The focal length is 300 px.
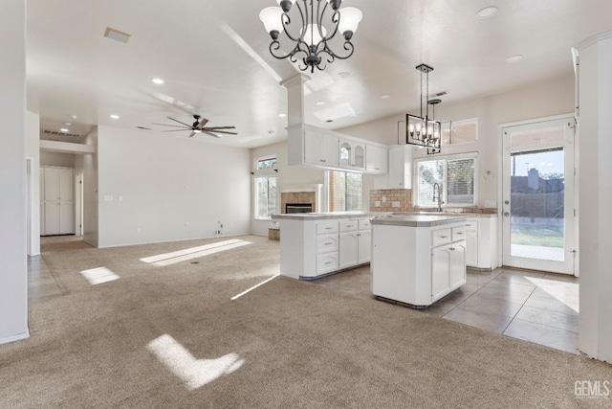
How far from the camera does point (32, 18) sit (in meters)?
3.11

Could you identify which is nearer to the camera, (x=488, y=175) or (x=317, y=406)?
(x=317, y=406)

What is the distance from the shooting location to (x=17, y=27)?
8.17ft

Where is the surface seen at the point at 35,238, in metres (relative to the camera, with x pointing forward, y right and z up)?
(6.25, -5.55, -0.69)

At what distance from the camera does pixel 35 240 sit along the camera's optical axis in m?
6.24

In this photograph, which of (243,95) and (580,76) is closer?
(580,76)

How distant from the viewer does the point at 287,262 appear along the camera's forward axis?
461 centimetres

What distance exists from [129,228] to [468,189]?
801 centimetres

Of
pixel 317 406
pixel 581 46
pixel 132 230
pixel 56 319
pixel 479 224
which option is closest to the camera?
pixel 317 406

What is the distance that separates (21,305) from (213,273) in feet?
8.08

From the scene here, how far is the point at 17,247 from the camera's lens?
2488 mm

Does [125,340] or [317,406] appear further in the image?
[125,340]

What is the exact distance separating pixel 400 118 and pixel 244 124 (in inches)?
143

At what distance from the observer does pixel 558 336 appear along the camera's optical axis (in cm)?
254

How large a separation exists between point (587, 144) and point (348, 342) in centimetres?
234

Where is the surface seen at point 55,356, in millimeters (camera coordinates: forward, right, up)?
(2205, -1812, -1102)

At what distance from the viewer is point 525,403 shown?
168 centimetres

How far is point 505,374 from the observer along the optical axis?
196 centimetres

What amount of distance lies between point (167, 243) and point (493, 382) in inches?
315

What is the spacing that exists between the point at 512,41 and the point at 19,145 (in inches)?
202

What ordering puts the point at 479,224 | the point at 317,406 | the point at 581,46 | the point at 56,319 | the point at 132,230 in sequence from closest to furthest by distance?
the point at 317,406, the point at 581,46, the point at 56,319, the point at 479,224, the point at 132,230

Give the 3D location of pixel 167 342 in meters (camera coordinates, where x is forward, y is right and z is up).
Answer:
(2.43, -1.10, -1.10)

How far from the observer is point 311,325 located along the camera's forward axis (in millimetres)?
2770
